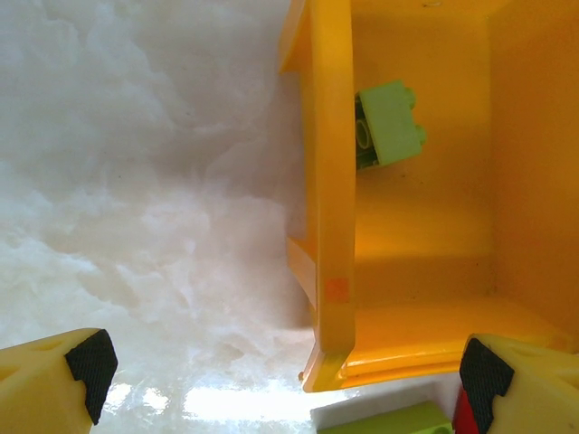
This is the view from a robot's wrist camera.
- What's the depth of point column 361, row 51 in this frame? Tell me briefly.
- The scene depth at point column 361, row 51 is 17.2 cm.
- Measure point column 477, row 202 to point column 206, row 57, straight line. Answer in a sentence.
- The vector from point column 477, row 202 to point column 206, row 57 has a length of 15.3 cm.
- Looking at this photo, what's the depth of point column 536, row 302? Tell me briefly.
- Point column 536, row 302 is at a depth of 16.1 cm.
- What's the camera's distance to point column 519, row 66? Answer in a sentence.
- The distance between the lens and point column 519, row 66 is 16.3 cm.
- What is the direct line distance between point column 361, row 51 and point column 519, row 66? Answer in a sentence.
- The segment joining point column 361, row 51 and point column 519, row 66 has a length of 7.3 cm.
